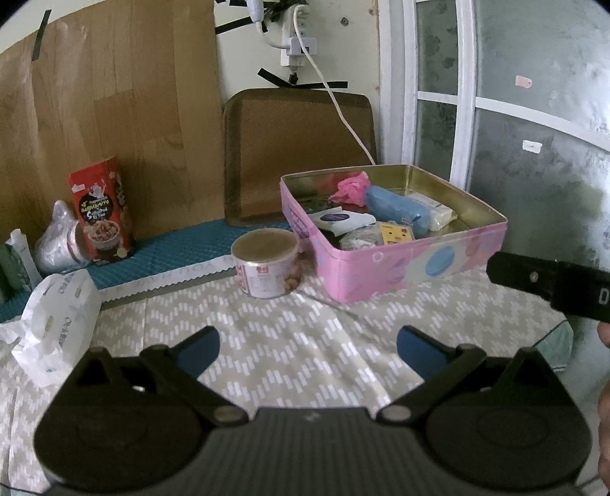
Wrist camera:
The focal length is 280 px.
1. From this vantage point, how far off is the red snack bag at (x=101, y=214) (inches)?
about 15.4in
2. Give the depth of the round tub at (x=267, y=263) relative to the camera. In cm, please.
about 31.5cm
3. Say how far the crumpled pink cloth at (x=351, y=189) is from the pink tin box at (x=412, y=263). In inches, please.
about 10.1in
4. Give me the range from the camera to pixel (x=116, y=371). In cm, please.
about 6.6cm
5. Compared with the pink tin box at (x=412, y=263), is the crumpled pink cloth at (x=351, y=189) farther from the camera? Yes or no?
yes
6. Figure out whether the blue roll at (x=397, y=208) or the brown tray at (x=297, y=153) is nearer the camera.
the blue roll
